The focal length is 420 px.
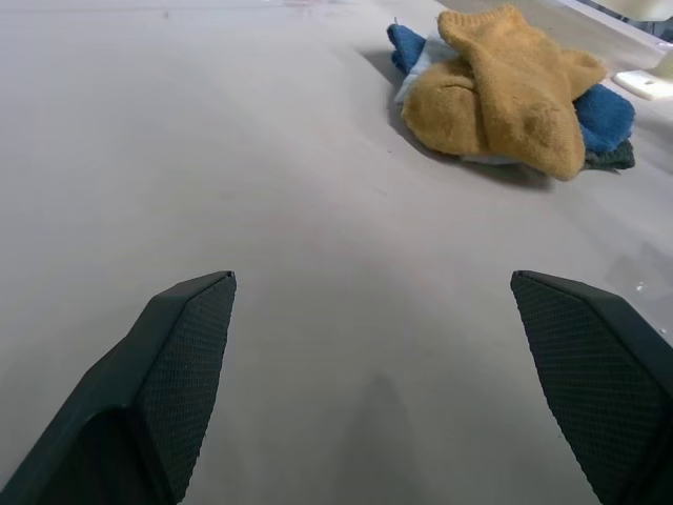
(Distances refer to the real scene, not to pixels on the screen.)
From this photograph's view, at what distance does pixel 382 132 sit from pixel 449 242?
0.092 m

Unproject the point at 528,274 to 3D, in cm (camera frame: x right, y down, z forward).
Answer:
(4.5, 0.5, 9.8)

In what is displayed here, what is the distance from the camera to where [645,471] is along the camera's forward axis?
0.199ft

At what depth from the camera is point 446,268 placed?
0.172 metres

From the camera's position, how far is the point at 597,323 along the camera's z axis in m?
0.070

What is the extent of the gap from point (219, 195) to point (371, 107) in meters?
0.133

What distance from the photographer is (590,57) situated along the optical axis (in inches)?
10.71

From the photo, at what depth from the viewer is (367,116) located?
25.4cm

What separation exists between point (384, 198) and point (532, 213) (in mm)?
83

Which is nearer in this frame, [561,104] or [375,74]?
[561,104]

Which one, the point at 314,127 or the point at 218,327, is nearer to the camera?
the point at 218,327

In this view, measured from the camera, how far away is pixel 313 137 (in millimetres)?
224

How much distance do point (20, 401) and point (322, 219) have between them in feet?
0.383

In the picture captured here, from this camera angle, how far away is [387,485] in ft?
0.353

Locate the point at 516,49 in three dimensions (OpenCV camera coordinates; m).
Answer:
(0.111, -0.127, 0.254)

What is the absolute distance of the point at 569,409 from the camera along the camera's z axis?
0.079m

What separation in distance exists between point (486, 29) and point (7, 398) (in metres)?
0.303

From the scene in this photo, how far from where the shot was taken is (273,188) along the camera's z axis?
185 mm

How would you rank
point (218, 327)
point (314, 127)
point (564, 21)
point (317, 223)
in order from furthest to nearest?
1. point (564, 21)
2. point (314, 127)
3. point (317, 223)
4. point (218, 327)

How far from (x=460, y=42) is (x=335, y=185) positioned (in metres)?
0.130

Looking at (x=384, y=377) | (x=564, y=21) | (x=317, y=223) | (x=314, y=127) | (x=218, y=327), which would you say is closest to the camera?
(x=218, y=327)

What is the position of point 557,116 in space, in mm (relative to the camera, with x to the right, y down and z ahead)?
(115, -72, 216)

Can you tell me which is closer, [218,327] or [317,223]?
[218,327]
